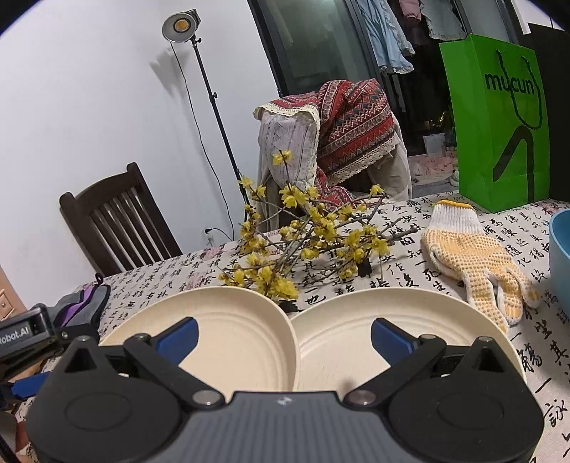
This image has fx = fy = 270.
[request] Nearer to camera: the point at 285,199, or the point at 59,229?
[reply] point at 285,199
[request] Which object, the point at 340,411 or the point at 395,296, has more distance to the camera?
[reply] point at 395,296
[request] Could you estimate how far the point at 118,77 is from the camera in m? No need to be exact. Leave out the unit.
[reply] 0.79
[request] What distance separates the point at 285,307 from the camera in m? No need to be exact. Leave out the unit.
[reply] 0.28
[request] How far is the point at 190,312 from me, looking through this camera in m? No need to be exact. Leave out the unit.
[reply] 0.24
